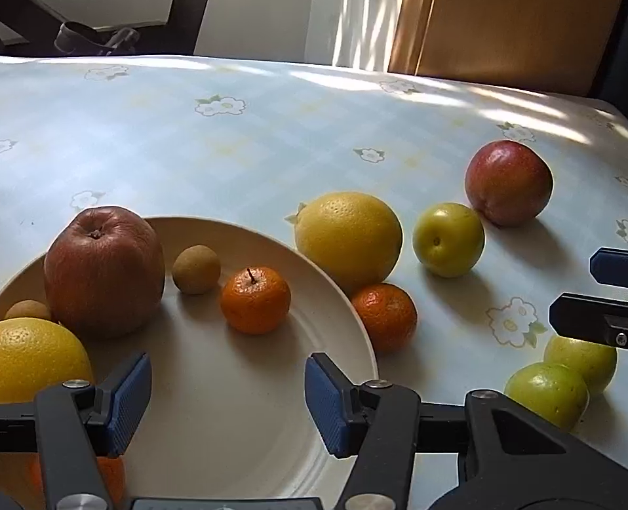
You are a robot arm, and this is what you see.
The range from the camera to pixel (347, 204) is 10.8 in.
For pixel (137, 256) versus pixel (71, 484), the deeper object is pixel (137, 256).
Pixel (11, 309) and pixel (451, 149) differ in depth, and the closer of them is pixel (11, 309).
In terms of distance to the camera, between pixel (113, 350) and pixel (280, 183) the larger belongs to pixel (280, 183).
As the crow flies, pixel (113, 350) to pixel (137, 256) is 2.2 in.
